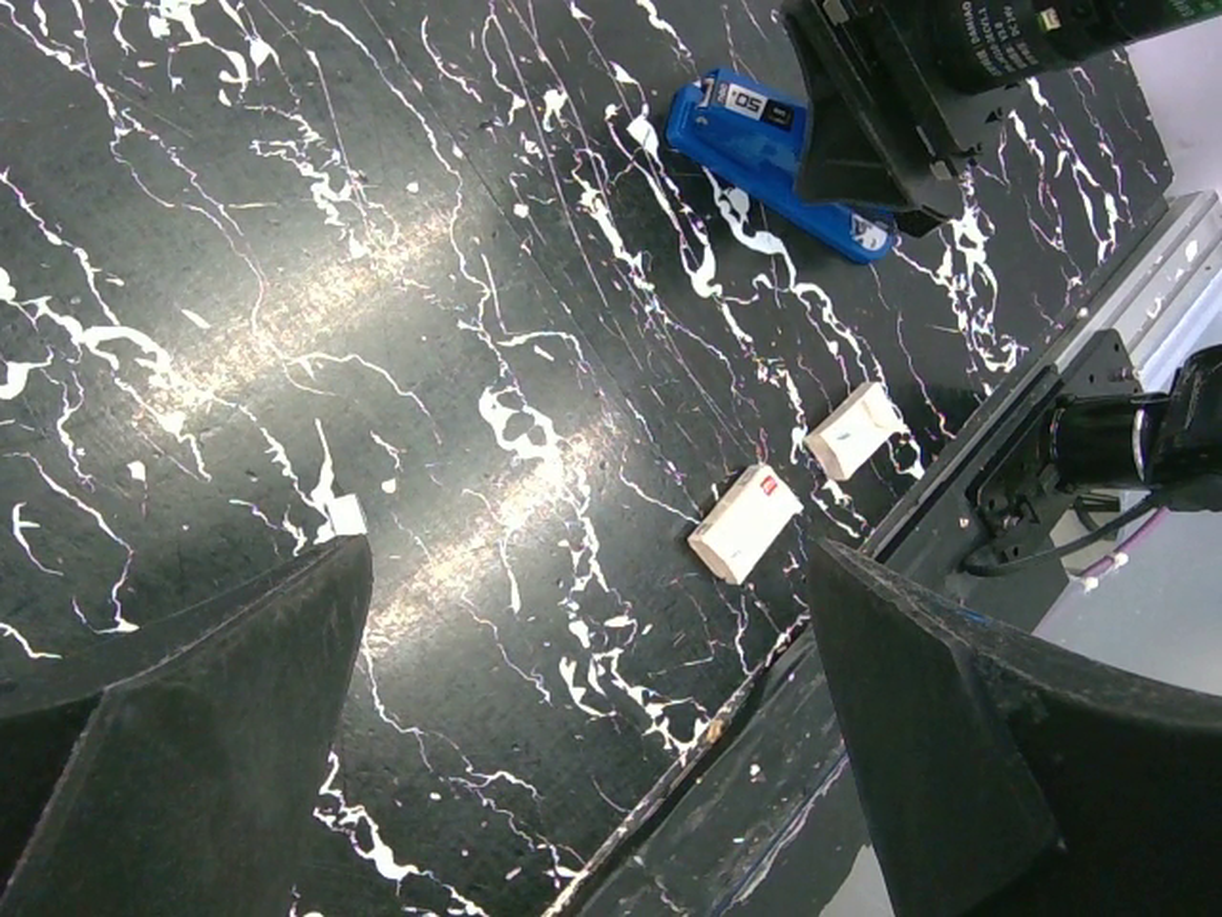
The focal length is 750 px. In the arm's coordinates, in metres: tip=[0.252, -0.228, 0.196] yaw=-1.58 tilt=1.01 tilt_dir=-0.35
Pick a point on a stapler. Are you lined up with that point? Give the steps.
Stapler: pixel (764, 146)
Spot straight below the gripper: (386, 528)
Offset right in the picture ≈ 0.168 m
Offset up in the picture ≈ 0.184 m
Picture right, in the arm's axes = (cos(yaw), sin(yaw)) = (cos(-1.58), sin(-1.58)) = (-0.009, -1.000)
Picture up, in the arm's axes = (-sin(yaw), cos(yaw)) = (1.000, -0.009)
Move = offset right × picture right + offset up × picture up = 0.168 × (-0.009, -1.000) + 0.184 × (1.000, -0.009) = (0.182, -0.170) m
Target = tip + move = (0.252, -0.228) + (0.182, -0.170) = (0.434, -0.398) m
Distance to move = √(0.182² + (-0.170)²) = 0.249 m
Lined up (within 0.02 m)? 0.249 ≥ 0.02, so no
